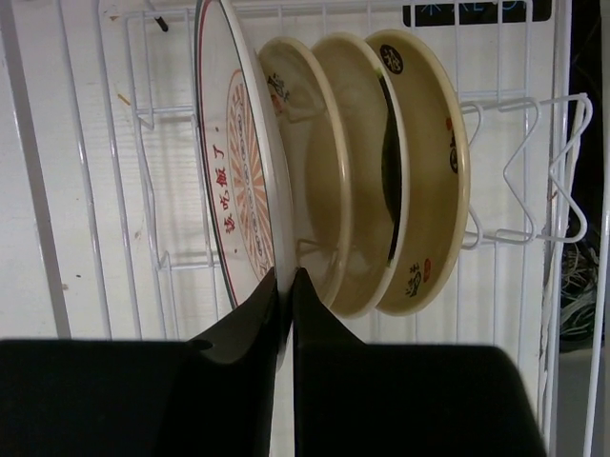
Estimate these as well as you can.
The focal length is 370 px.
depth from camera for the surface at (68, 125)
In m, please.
0.27 metres
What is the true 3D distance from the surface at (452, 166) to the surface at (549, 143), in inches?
8 inches
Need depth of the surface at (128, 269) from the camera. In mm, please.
292 millimetres
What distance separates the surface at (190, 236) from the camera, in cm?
29 centimetres
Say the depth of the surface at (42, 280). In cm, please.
29 centimetres
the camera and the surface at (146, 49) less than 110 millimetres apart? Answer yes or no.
no
